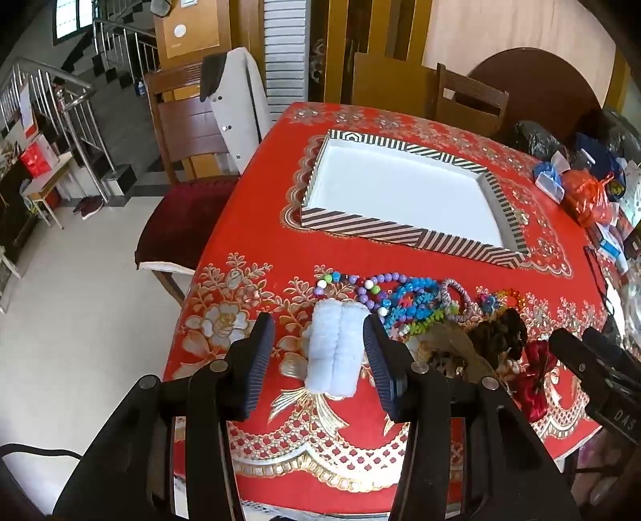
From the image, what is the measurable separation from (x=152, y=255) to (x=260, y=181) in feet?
1.75

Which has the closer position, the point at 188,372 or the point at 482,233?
the point at 188,372

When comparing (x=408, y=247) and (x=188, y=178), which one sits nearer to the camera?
(x=408, y=247)

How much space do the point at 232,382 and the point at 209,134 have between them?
958 mm

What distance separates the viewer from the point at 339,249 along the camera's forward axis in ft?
0.96

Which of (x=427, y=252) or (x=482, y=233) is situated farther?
(x=482, y=233)

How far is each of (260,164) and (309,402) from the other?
1.210 ft

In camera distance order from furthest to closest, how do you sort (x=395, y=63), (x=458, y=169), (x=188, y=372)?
(x=395, y=63)
(x=458, y=169)
(x=188, y=372)

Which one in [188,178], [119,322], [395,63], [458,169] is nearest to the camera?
[458,169]

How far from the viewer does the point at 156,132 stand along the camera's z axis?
0.71 m

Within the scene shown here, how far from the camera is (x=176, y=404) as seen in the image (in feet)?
0.20

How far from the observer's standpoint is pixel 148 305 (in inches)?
39.88

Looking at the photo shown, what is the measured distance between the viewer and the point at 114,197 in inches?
58.31

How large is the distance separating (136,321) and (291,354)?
116.4 centimetres

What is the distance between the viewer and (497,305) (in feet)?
0.78

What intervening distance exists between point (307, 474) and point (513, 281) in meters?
0.35

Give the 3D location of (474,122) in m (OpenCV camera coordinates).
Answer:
(0.708, -0.631, 0.816)

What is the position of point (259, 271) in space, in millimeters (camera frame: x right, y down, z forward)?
(-65, 10, 271)

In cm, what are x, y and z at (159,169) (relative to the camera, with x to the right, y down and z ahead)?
(-136.8, -80.2, 170.7)

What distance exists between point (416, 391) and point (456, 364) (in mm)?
187

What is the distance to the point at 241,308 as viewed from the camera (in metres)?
0.24

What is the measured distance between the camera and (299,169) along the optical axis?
1.271 feet

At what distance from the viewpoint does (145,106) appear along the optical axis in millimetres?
1829
